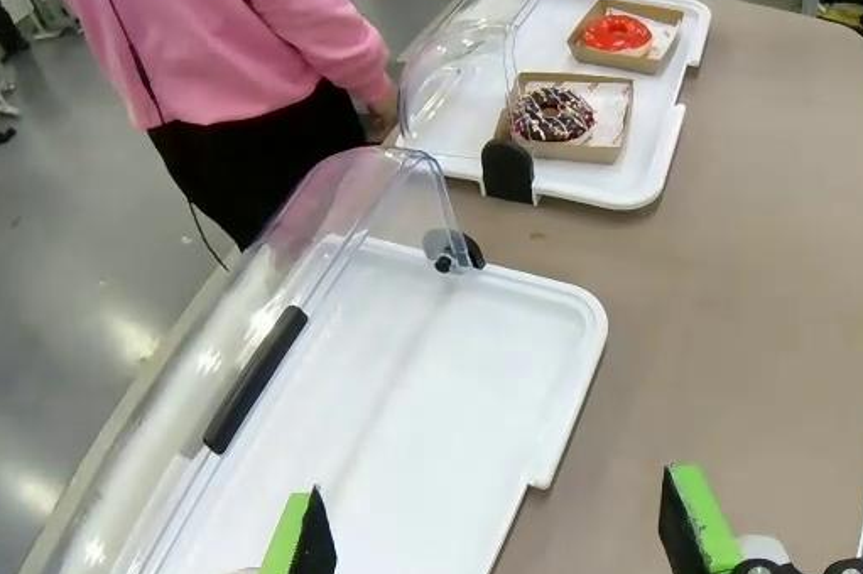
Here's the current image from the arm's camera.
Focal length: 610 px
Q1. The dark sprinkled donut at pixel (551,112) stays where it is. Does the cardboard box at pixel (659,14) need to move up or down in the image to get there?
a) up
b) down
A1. b

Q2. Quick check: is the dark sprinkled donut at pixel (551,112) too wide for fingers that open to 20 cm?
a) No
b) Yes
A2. a

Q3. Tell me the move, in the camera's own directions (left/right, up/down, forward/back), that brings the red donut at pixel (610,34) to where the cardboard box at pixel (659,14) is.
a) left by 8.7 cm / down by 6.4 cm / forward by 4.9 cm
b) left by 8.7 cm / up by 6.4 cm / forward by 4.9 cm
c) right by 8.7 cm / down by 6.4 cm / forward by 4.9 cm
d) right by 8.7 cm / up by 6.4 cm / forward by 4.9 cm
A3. d

